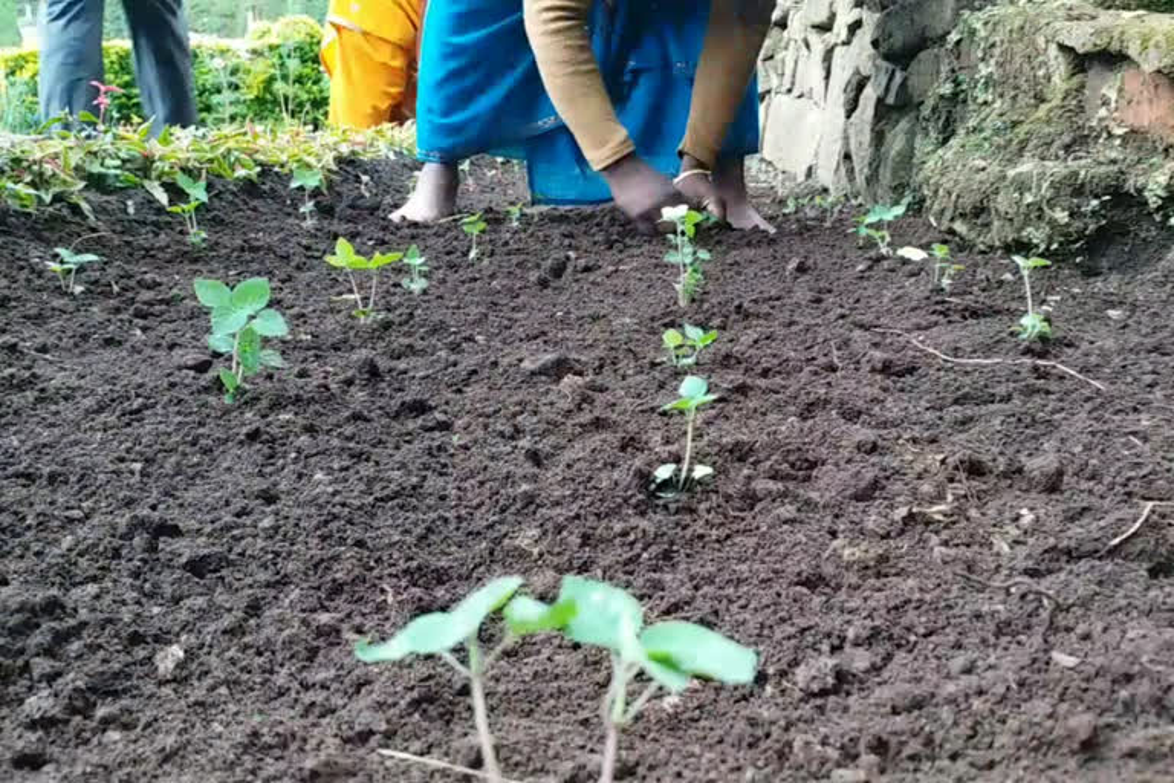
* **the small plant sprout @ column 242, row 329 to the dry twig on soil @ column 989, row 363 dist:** 3ft
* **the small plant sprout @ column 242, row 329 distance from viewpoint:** 6ft
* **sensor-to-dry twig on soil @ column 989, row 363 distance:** 6ft
